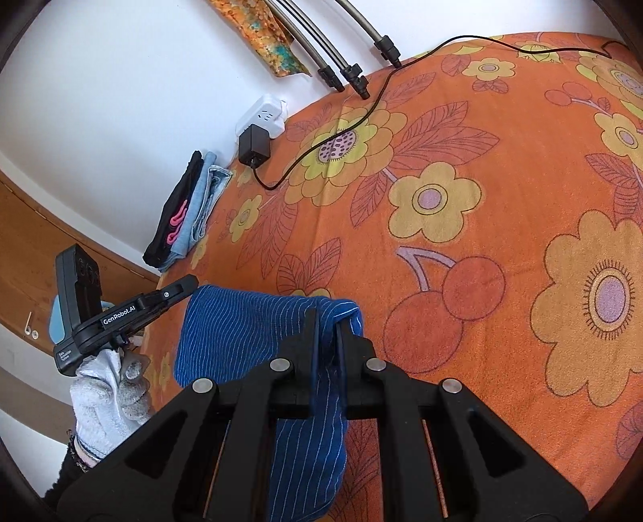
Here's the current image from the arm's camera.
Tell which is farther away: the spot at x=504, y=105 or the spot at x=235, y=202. The spot at x=235, y=202
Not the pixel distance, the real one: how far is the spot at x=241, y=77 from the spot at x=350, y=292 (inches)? 17.1 inches
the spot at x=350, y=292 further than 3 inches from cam Yes
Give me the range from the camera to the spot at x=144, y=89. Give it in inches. 14.0 inches
